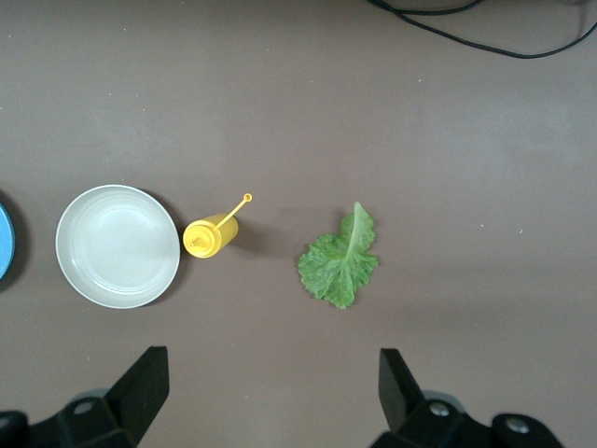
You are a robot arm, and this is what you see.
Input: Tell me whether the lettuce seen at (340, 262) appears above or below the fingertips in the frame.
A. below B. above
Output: B
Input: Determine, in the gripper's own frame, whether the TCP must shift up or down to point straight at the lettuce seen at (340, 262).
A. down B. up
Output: A
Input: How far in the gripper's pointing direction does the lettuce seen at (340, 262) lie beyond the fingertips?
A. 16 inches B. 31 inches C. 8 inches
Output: A
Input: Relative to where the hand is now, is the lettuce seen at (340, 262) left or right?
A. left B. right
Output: B
